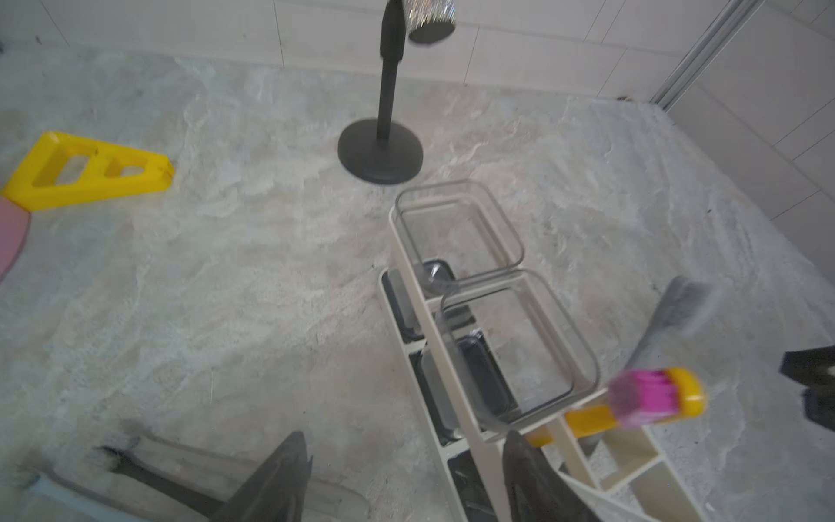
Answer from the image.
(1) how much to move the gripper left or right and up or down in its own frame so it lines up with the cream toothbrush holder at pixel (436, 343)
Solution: Right 18 millimetres, down 23 millimetres.
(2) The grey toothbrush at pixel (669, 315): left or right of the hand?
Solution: Right.
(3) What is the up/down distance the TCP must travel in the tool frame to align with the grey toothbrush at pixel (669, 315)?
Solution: Up 16 millimetres.
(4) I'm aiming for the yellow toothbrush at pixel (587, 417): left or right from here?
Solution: Right.
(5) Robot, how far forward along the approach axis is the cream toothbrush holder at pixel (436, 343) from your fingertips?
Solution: 72 millimetres.
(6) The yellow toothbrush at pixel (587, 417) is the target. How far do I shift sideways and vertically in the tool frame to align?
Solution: Right 85 millimetres, down 29 millimetres.
